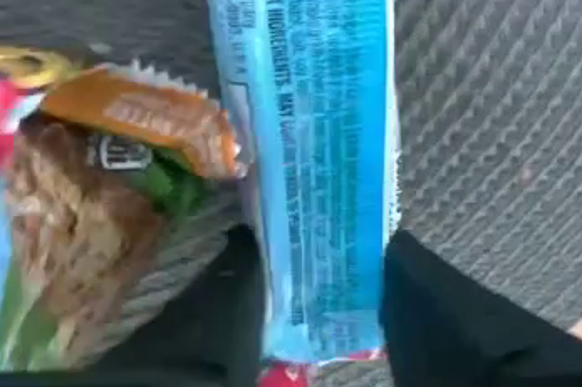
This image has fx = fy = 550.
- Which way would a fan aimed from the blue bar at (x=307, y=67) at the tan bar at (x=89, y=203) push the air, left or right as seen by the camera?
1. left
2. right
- 1.
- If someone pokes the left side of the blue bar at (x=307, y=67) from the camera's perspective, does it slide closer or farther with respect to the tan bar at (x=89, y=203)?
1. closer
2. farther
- 2.
